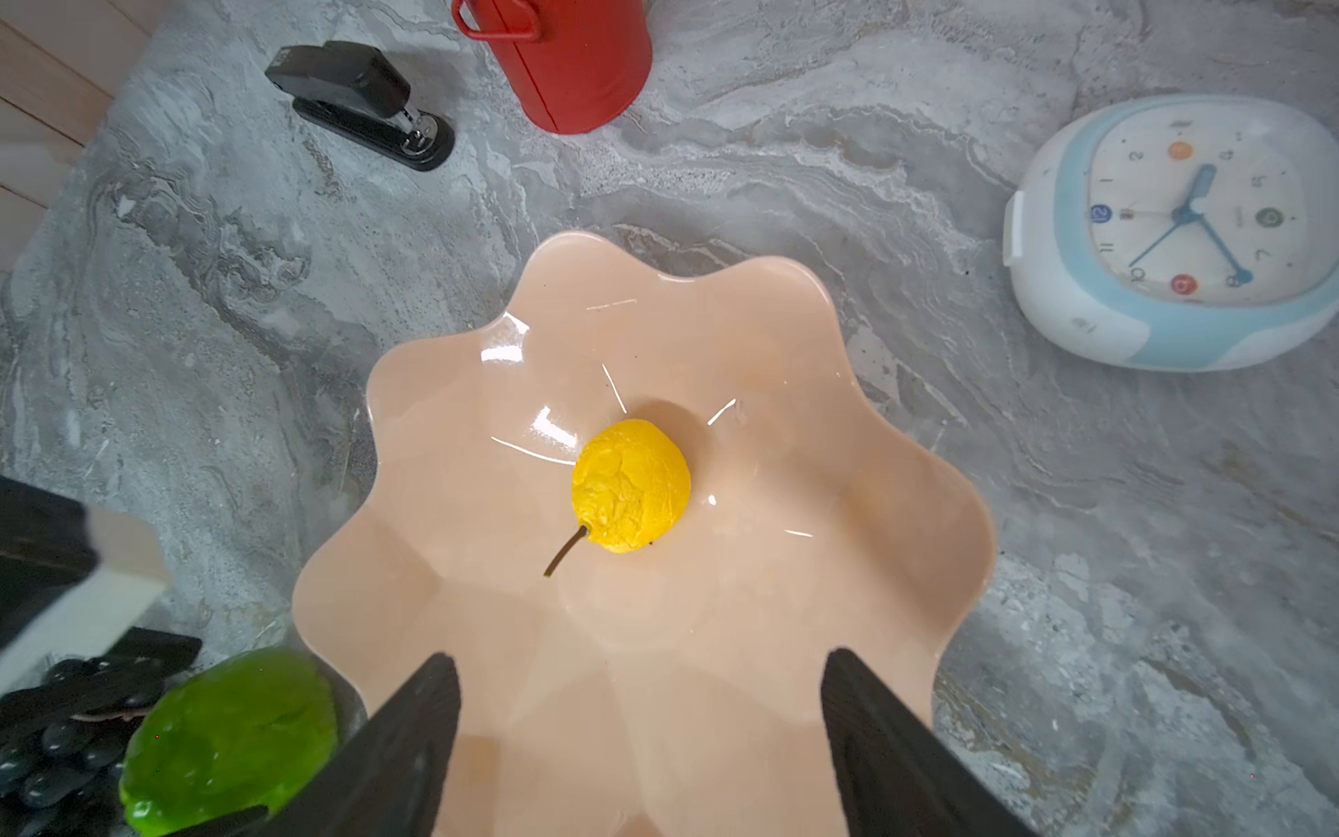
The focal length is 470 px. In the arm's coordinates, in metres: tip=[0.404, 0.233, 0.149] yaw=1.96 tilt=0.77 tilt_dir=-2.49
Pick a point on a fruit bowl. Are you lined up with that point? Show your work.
Fruit bowl: at (639, 667)
Spot straight below the gripper: (703, 605)
Offset right in the image ≈ -0.030 m
Offset up in the image ≈ -0.025 m
Image right, in the arm's axes = (cos(yaw), sin(yaw)) = (cos(1.96), sin(1.96)) = (-0.379, 0.925)
Image up, in the arm's axes = (-sin(yaw), cos(yaw)) = (-0.925, -0.379)
Move = offset right × image right + offset up × image up = -0.030 × (-0.379, 0.925) + (-0.025) × (-0.925, -0.379) = (0.034, -0.018) m
Goal = tip + move = (0.404, 0.233) + (0.034, -0.018) = (0.438, 0.215) m
Length of the move = √(0.034² + (-0.018)²) = 0.038 m
Lined up (within 0.02 m)? 0.038 ≥ 0.02, so no
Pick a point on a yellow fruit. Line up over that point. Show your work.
Yellow fruit: at (630, 475)
Spot straight below the gripper: (703, 605)
Offset right in the image ≈ -0.022 m
Offset up in the image ≈ 0.050 m
Image right, in the arm's axes = (cos(yaw), sin(yaw)) = (cos(1.96), sin(1.96)) = (-0.379, 0.925)
Image up, in the arm's axes = (-sin(yaw), cos(yaw)) = (-0.925, -0.379)
Move = offset right × image right + offset up × image up = -0.022 × (-0.379, 0.925) + 0.050 × (-0.925, -0.379) = (-0.038, -0.039) m
Goal = tip + move = (0.404, 0.233) + (-0.038, -0.039) = (0.366, 0.194) m
Length of the move = √((-0.038)² + (-0.039)²) = 0.054 m
Lined up before the move (within 0.02 m)? 0.054 ≥ 0.02, so no
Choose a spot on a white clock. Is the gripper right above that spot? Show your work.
White clock: at (1174, 210)
Spot straight below the gripper: (703, 605)
Offset right in the image ≈ 0.186 m
Offset up in the image ≈ 0.135 m
Image right, in the arm's axes = (cos(yaw), sin(yaw)) = (cos(1.96), sin(1.96)) = (-0.379, 0.925)
Image up, in the arm's axes = (-sin(yaw), cos(yaw)) = (-0.925, -0.379)
Move = offset right × image right + offset up × image up = 0.186 × (-0.379, 0.925) + 0.135 × (-0.925, -0.379) = (-0.195, 0.121) m
Goal = tip + move = (0.404, 0.233) + (-0.195, 0.121) = (0.209, 0.354) m
Length of the move = √((-0.195)² + 0.121²) = 0.229 m
Lined up (within 0.02 m)? 0.229 ≥ 0.02, so no
